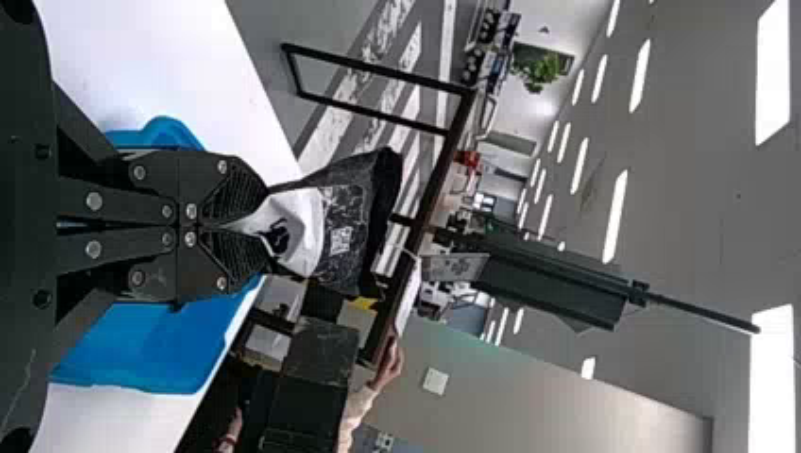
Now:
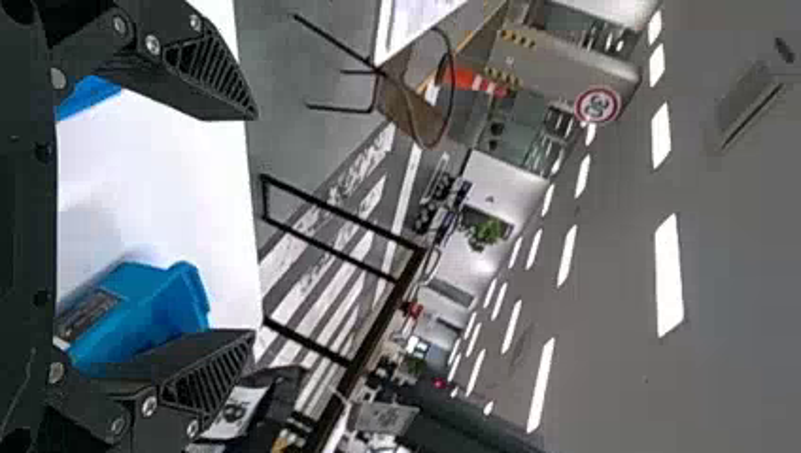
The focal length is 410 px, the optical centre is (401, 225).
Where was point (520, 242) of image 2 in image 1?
[583, 74]
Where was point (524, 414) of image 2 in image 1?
[598, 247]
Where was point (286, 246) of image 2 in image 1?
[330, 120]
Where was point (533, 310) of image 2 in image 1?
[603, 143]
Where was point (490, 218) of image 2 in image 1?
[546, 52]
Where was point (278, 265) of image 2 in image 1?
[327, 141]
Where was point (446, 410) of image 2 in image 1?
[519, 253]
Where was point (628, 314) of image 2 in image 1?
[716, 128]
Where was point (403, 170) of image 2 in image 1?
[440, 14]
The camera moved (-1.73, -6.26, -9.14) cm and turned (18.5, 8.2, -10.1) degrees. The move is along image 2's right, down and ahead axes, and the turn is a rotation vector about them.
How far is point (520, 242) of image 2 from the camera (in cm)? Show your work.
In image 1: (583, 74)
Lens distortion: small
Corrected for the turn = (583, 74) rotated by (-18.5, -8.2, 10.1) degrees = (519, 242)
Parallax in x = 519 - 520 = -1 px, too small to triangulate
Depth by eye ≈ 1021.8 cm
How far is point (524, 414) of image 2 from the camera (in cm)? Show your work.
In image 1: (598, 247)
Lens distortion: small
Corrected for the turn = (598, 247) rotated by (-18.5, -8.2, 10.1) degrees = (524, 413)
Parallax in y = 413 - 414 = -1 px, too small to triangulate
Depth by eye ≈ 535.0 cm
